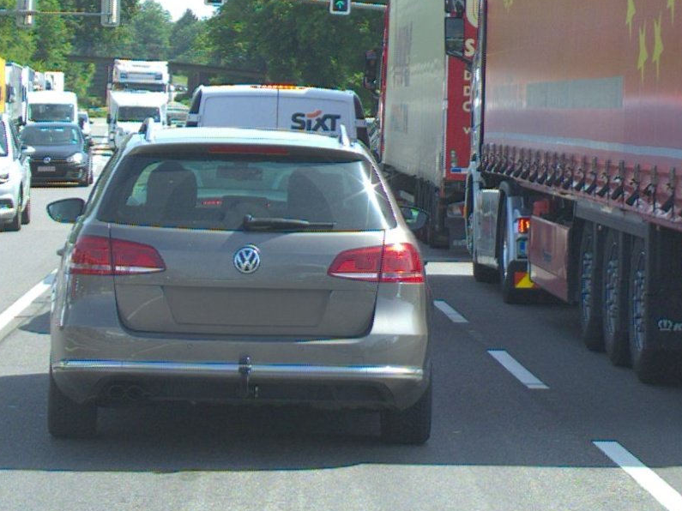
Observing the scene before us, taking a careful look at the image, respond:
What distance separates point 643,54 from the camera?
714 inches

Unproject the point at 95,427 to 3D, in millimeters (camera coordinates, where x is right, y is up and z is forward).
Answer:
(-1127, -786, 13543)

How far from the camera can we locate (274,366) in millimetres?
12638

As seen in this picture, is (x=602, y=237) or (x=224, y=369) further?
(x=602, y=237)

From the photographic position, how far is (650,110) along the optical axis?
696 inches

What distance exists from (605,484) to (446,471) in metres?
0.72

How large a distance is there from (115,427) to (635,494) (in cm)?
274

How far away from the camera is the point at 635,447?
45.9 ft

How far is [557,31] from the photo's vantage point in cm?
2371

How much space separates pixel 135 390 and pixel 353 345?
114 centimetres

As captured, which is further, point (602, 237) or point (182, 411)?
point (602, 237)

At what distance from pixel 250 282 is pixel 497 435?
215cm

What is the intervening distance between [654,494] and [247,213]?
84.9 inches

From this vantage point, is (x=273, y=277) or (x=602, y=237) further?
(x=602, y=237)

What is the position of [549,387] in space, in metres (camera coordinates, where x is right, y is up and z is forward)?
(1.20, -0.76, 16.96)

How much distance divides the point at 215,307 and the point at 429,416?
1297mm

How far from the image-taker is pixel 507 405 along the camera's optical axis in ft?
51.6

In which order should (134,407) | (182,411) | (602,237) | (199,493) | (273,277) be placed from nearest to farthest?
(199,493) < (273,277) < (134,407) < (182,411) < (602,237)

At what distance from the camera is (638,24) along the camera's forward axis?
60.5 ft

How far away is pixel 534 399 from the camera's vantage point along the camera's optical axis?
16293mm

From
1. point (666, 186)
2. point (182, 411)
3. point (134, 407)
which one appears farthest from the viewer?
point (666, 186)

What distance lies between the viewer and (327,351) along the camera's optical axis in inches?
500

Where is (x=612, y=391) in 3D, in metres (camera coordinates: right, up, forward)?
(1.55, -0.77, 16.89)
